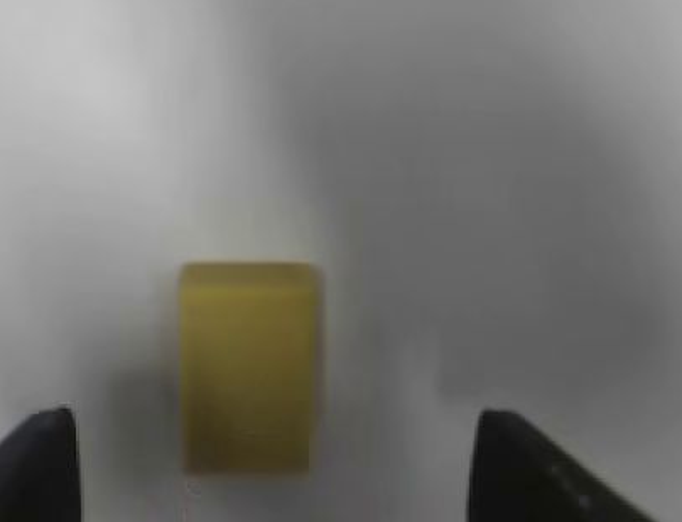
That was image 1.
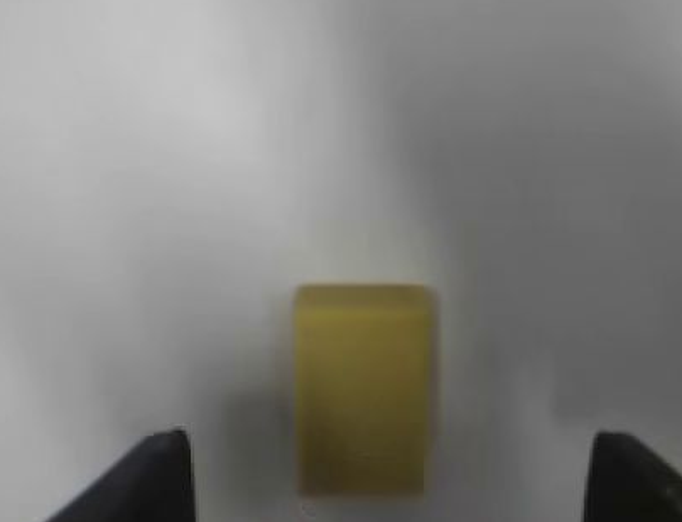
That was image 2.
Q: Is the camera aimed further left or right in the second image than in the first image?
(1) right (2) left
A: 2
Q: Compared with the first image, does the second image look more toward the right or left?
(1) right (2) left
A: 2
